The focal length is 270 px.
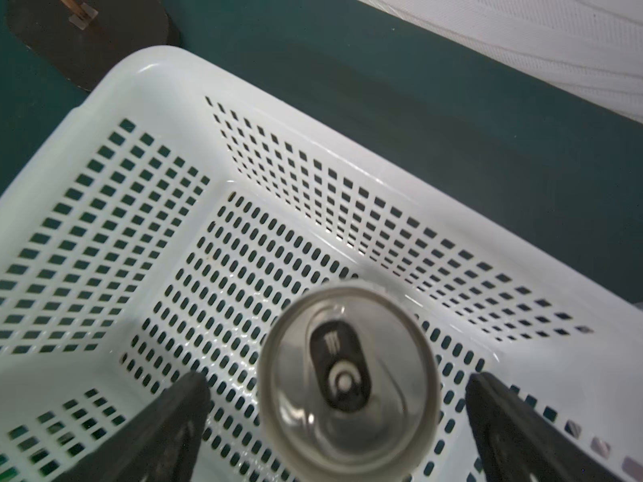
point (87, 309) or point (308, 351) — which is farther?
point (87, 309)

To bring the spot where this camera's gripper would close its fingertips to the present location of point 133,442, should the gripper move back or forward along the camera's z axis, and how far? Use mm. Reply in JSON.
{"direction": "back", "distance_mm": 31}

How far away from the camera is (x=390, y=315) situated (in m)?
0.082

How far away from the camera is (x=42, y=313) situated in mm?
194

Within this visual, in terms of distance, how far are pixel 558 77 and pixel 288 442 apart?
0.355m

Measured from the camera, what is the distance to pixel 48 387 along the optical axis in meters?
0.206

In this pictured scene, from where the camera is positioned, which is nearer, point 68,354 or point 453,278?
point 453,278

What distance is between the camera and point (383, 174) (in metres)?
0.135

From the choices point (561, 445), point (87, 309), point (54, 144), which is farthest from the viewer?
point (87, 309)

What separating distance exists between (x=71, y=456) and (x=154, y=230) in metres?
0.149

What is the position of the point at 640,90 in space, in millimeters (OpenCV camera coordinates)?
(280, -123, 223)

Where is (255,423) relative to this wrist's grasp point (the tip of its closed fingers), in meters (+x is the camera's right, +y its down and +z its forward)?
(-0.058, 0.091, 0.131)

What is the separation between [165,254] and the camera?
0.246 meters

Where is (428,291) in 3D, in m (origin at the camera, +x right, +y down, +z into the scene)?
(0.082, 0.036, 0.204)

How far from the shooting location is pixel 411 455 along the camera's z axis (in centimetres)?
7.6

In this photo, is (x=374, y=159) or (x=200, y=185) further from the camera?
(x=200, y=185)

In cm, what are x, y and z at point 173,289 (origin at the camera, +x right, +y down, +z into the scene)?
(-13.3, 4.1, 25.1)

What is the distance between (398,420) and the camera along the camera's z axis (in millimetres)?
78

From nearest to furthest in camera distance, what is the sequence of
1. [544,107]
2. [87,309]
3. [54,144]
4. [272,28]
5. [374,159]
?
1. [374,159]
2. [54,144]
3. [87,309]
4. [544,107]
5. [272,28]

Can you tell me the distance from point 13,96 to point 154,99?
0.971 feet

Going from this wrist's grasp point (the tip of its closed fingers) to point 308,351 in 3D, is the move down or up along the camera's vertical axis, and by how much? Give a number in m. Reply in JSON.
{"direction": "up", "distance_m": 0.017}

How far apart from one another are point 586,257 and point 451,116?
16.2 centimetres

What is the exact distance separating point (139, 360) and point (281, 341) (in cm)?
22.4

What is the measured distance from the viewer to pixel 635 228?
21.6cm

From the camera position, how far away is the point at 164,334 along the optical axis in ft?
0.819

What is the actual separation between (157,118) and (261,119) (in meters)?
0.086

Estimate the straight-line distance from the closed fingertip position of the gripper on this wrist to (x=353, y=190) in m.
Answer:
0.097
